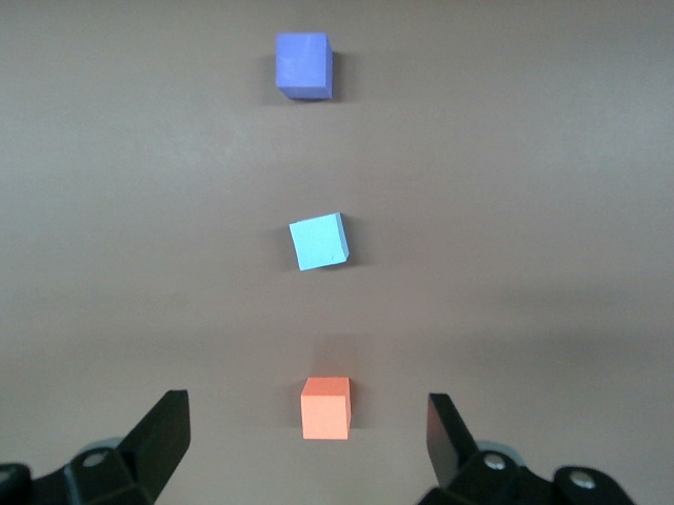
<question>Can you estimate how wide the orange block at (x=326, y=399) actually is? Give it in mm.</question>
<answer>roughly 65 mm</answer>
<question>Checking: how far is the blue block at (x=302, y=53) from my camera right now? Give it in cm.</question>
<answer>roughly 47.5 cm</answer>
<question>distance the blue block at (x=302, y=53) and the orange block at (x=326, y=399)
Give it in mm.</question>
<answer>roughly 435 mm</answer>
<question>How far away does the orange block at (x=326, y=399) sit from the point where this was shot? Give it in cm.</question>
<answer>roughly 54.2 cm</answer>
